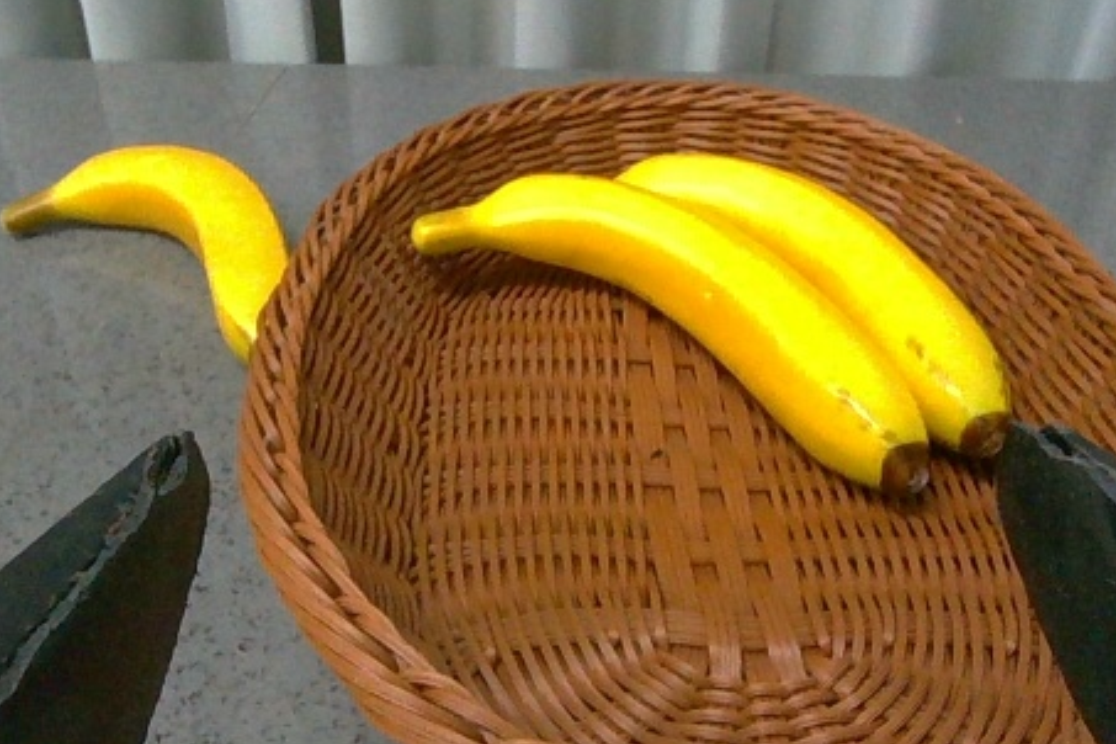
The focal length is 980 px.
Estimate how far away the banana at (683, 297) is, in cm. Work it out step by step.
Physical size ≈ 16.8 cm
Edges: (489, 195), (923, 424)
Apparent size = √((923 - 489)² + (424 - 195)²) = 491 px
Distance from the camera = focal length · physical size / apparent size = 980 · 16.8 / 491 = 33.5 cm
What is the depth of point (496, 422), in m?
0.323
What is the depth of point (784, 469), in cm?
30.6
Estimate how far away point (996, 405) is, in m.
0.290
